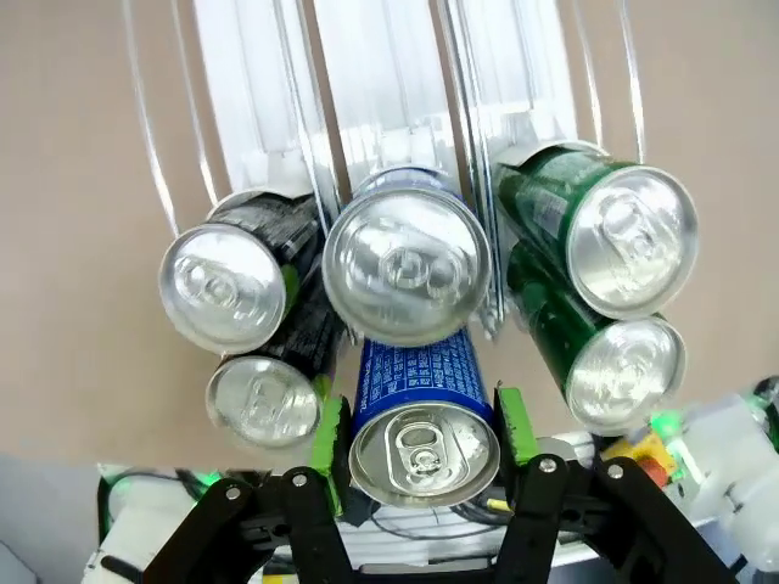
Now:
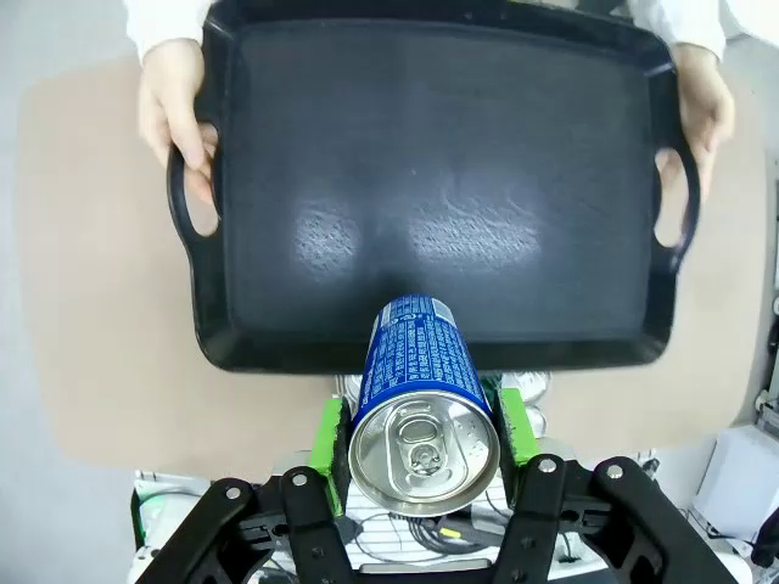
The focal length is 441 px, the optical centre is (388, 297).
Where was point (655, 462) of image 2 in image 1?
[773, 379]
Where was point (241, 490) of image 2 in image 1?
on the gripper
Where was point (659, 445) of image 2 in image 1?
out of view
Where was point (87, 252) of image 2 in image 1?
out of view
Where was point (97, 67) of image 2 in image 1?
out of view
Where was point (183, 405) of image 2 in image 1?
[67, 368]
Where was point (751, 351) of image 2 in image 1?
out of view
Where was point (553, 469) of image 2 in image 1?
on the gripper
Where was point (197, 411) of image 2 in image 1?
[84, 375]
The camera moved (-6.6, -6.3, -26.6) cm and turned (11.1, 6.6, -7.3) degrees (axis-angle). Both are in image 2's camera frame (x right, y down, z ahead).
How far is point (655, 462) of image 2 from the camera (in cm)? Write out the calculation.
Same point in image 1: (773, 379)
Lens distortion: too large to triangulate
Depth ≈ 74.4 cm
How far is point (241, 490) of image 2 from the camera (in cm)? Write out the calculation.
Same point in image 1: it moves with the camera, so can't triangulate
Depth ≈ 10.9 cm
